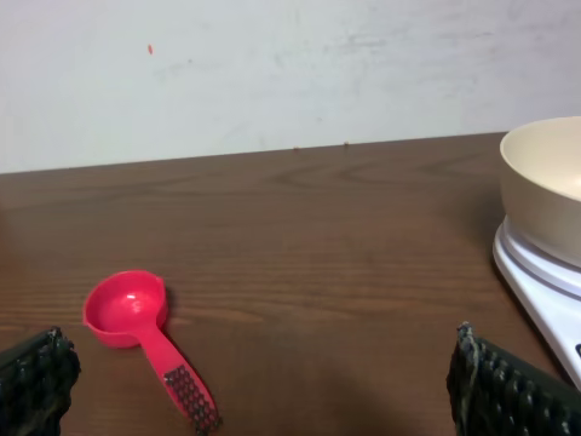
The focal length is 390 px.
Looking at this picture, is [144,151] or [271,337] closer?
[271,337]

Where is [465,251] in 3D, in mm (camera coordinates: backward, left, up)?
(-378, -163, -31)

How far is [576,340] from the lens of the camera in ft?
0.85

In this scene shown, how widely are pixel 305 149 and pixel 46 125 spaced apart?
1.338 ft

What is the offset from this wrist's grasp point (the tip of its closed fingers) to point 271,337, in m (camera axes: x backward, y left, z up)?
(-0.212, 0.008, -0.059)

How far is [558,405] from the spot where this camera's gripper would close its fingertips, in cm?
5.8

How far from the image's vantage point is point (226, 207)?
1.582ft

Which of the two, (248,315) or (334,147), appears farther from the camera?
(334,147)

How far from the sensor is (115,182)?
57.0 centimetres

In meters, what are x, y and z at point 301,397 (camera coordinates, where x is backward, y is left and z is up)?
(-0.262, -0.007, -0.120)

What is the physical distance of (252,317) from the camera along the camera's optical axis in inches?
12.84

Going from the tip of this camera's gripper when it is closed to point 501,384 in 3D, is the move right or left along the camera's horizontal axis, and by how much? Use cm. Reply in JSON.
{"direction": "right", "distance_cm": 4.8}

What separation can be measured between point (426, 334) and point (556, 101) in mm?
473

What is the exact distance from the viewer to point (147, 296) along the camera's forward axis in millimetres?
335

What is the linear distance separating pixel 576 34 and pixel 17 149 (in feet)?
2.74

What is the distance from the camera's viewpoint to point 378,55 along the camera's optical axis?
1.786 feet

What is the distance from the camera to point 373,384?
267 mm

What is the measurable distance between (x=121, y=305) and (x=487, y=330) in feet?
0.96

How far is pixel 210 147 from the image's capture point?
613mm

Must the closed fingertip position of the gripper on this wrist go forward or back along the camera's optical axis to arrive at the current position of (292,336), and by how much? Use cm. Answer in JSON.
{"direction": "forward", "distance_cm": 21.2}

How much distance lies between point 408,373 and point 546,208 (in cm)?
14.4

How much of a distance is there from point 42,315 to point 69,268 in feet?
0.22

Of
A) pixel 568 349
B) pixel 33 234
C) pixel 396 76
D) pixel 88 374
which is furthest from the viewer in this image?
pixel 396 76

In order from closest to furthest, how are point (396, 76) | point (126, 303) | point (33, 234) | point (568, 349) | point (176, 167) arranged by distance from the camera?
point (568, 349), point (126, 303), point (33, 234), point (396, 76), point (176, 167)

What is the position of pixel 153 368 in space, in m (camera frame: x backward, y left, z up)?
(-0.288, 0.103, -0.113)

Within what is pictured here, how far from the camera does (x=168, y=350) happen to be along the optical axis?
0.28 metres

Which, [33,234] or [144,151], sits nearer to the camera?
[33,234]
